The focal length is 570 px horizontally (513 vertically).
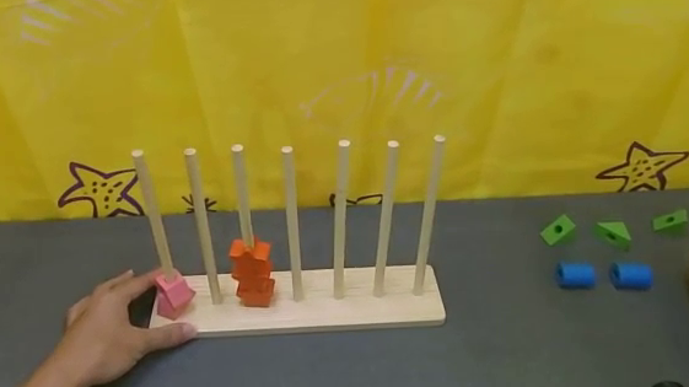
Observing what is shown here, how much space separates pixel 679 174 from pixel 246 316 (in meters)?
0.547

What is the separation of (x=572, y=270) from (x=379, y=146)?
0.239 metres

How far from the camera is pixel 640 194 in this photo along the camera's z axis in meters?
0.724

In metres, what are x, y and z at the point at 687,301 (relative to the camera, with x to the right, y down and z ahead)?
(0.332, 0.113, 0.594)

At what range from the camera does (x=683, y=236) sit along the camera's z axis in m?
0.666

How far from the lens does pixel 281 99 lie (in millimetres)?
559

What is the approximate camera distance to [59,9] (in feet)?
1.567

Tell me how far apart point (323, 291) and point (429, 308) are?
0.103 metres

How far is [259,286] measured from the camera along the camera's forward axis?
54.8 cm

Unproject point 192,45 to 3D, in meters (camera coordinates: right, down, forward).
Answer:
(-0.142, -0.153, 0.512)

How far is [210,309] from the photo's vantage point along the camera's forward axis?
565 mm

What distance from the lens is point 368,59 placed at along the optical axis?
1.755 feet

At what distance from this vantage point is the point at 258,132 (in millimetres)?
590

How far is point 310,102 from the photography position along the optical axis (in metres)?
0.564

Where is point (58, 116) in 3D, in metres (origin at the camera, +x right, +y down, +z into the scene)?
(-0.291, -0.086, 0.563)

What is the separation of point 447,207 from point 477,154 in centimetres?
8.8
